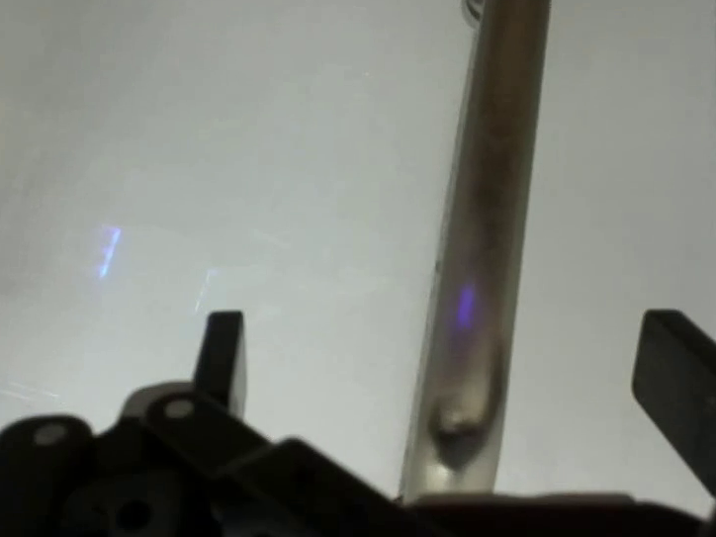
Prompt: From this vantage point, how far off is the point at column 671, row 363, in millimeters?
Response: 152

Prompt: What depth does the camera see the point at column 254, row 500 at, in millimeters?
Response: 88

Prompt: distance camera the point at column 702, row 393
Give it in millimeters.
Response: 139

